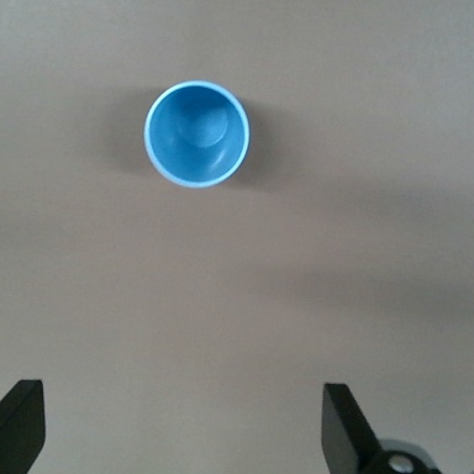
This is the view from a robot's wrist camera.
the cup distance along gripper axis (m) = 0.309
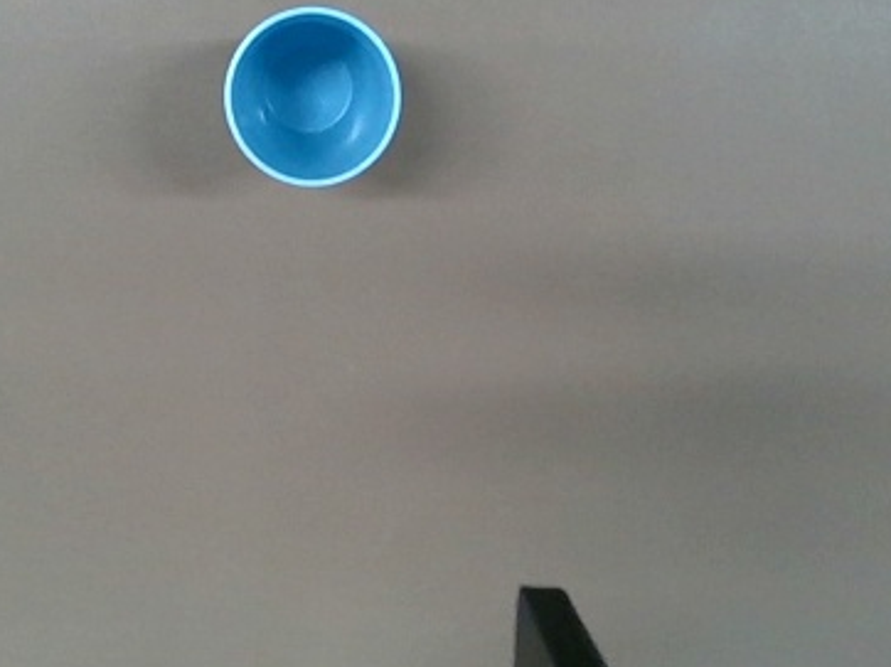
the cup distance along gripper axis (m) = 0.371
